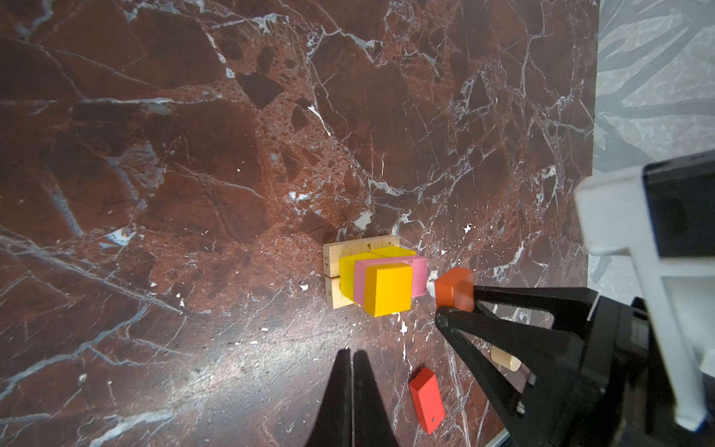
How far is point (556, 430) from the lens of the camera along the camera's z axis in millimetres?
117

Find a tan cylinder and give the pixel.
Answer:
(505, 357)

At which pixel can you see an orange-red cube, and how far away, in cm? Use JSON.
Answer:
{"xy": [454, 289], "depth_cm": 17.1}

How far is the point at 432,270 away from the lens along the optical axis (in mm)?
293

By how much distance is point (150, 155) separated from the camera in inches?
6.17

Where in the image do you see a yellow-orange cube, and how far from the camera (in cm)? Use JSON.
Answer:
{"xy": [387, 289], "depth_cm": 16.4}

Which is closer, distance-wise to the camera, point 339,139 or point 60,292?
point 60,292

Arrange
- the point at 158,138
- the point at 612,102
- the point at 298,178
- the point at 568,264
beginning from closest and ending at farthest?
the point at 158,138, the point at 298,178, the point at 568,264, the point at 612,102

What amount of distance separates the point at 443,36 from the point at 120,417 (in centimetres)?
41.0

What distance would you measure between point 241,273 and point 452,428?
13.35 inches

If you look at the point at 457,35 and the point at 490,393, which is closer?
the point at 490,393

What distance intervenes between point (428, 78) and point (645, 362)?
10.36 inches

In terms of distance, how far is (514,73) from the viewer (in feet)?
1.156

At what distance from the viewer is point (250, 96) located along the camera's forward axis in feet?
0.602

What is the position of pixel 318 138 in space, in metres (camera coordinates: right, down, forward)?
(-0.032, -0.066, 0.212)

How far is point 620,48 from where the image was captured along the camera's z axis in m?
0.506

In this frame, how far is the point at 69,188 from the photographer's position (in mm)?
140

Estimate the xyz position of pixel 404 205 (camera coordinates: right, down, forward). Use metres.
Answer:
(0.051, -0.017, 0.265)

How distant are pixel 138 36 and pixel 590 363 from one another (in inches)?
11.23

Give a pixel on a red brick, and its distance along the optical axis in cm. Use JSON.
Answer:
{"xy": [428, 400], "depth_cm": 28.2}

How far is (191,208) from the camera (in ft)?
0.556
